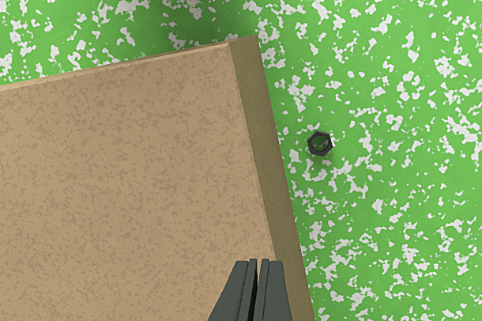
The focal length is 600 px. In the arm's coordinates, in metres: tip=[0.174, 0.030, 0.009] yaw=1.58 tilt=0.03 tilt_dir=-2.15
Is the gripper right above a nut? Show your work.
Nut: at (322, 151)
Going straight down, the gripper lands at: (267, 246)
Gap right in the picture: about 0.017 m
Gap up in the picture: about 0.010 m
Picture right, in the arm's axes = (cos(yaw), sin(yaw)) = (cos(1.58), sin(1.58)) = (-0.009, 1.000)
Picture up, in the arm's axes = (-sin(yaw), cos(yaw)) = (-1.000, -0.009)
Move = gap right * picture right + gap up * picture up = 0.017 * (-0.009, 1.000) + 0.010 * (-1.000, -0.009) = (-0.010, 0.017) m
Target = tip + move = (0.174, 0.030) + (-0.010, 0.017) = (0.164, 0.047) m
Length of the move = sqrt((-0.010)^2 + 0.017^2) = 0.01972 m
Lined up (within 0.02 m)? 0.01972 < 0.02, so yes
